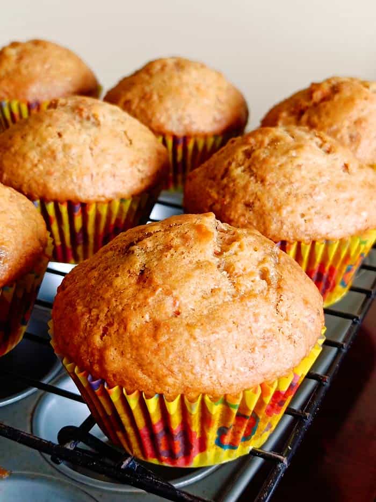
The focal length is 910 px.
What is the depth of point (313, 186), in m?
0.288
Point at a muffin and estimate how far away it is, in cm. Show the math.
Location: (187, 338)
Endpoints: (56, 346), (322, 327)
Size in the image = √((322 − 56)² + (346 − 327)²) = 267 px
Real size ≈ 7.0 cm
Depth = focal length × real size ÷ size in the image = 910 × 7.0 ÷ 267 = 23.9 cm
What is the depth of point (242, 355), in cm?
23.1
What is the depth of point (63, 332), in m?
0.245
